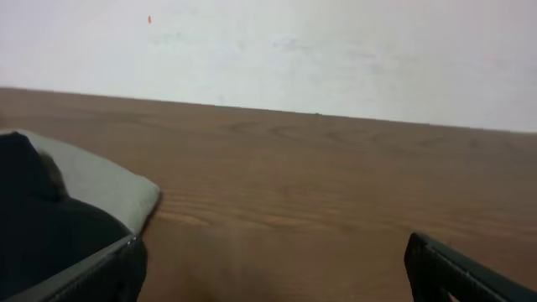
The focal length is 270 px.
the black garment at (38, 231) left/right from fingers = Left: 15.9cm.
